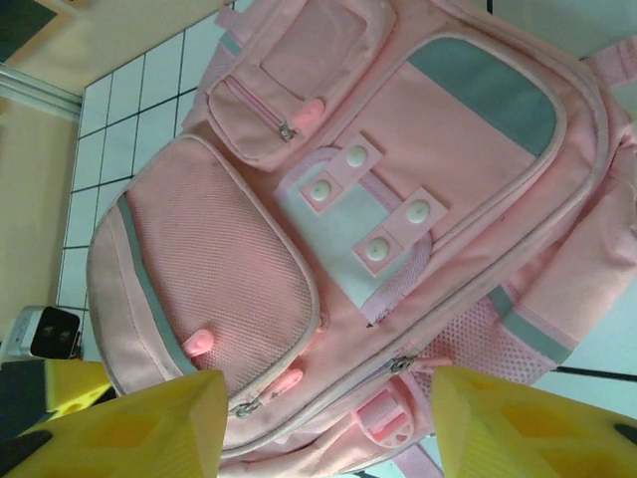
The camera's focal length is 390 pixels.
Locate the bag with one point.

(x=378, y=199)

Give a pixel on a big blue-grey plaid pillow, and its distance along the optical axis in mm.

not visible

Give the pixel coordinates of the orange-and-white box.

no orange-and-white box visible

